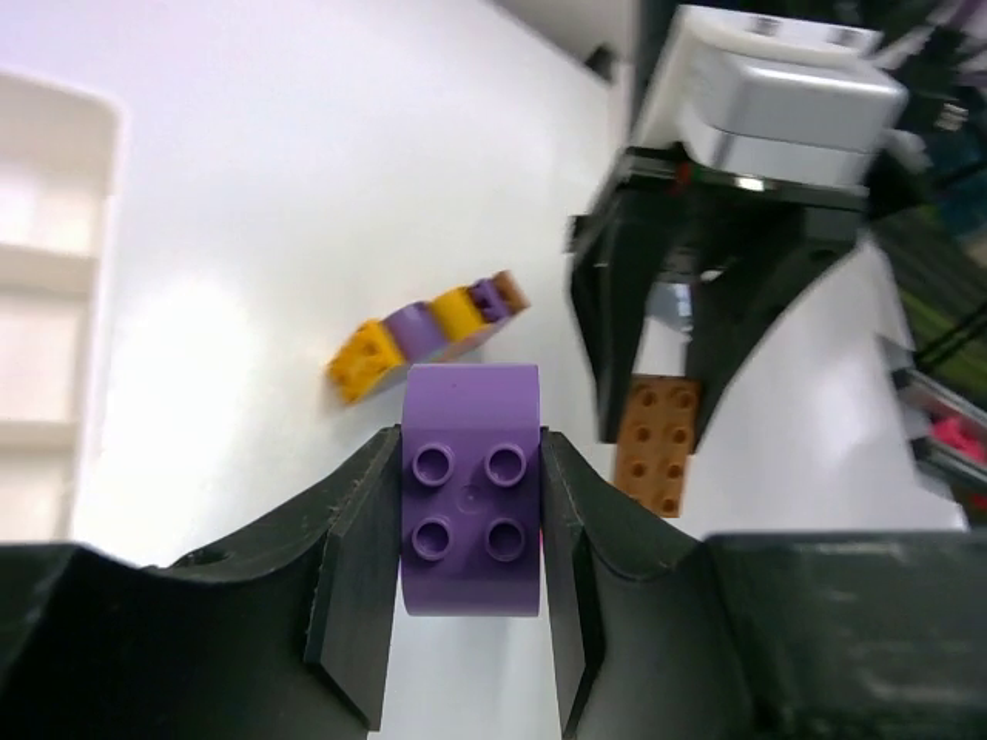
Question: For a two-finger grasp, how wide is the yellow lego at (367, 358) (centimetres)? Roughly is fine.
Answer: around 3cm

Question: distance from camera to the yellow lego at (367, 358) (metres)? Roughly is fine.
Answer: around 0.35m

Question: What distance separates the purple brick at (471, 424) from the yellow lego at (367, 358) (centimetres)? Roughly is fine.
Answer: around 23cm

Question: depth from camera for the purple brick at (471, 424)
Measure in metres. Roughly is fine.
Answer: around 0.14m

